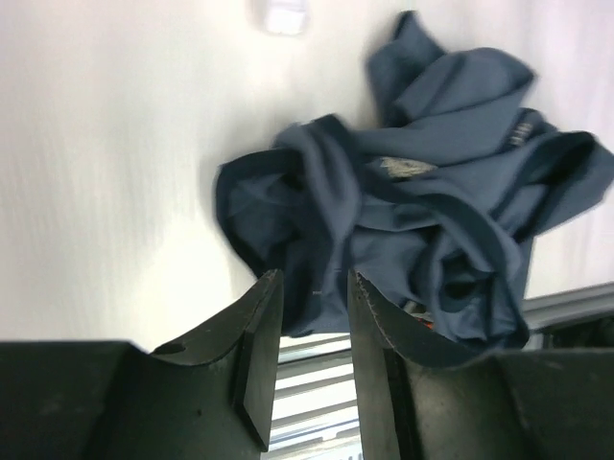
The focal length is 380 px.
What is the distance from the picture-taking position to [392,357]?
67 millimetres

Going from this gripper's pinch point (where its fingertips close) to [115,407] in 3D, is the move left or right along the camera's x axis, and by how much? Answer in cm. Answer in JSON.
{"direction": "left", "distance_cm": 1.8}

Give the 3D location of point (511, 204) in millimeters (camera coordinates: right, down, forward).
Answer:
(163, -21, 303)

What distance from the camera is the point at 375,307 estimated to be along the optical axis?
10.2cm

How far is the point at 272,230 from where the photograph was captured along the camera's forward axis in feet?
0.97

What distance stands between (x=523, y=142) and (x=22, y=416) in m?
0.35

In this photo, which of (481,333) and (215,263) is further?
(481,333)

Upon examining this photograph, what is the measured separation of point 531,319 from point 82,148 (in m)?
0.47

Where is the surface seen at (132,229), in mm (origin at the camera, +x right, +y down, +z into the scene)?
(-126, -1, 263)

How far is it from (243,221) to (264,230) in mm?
18

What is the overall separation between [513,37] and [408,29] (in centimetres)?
13.0

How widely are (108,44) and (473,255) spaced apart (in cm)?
29.3

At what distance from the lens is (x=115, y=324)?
0.894 ft

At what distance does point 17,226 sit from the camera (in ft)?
0.78

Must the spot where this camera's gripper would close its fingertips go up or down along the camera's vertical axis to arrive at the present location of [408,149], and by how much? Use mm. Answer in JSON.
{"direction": "up", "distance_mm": 78}

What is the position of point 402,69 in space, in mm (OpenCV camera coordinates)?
(70, -125, 290)

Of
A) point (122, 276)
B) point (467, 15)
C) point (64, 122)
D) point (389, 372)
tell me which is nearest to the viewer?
point (389, 372)

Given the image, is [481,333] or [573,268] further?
[573,268]

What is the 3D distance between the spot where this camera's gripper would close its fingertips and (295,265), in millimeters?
127

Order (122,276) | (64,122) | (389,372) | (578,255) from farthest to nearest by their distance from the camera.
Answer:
(578,255)
(122,276)
(64,122)
(389,372)

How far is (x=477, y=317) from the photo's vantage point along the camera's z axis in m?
0.32

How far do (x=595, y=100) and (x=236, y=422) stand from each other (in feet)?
1.60

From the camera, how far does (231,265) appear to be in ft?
0.96

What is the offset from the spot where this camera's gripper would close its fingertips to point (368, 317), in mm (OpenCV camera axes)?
(14, 3, -52)

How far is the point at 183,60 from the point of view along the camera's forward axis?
25.2 cm

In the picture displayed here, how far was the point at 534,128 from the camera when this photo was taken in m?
0.33

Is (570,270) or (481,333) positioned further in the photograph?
(570,270)
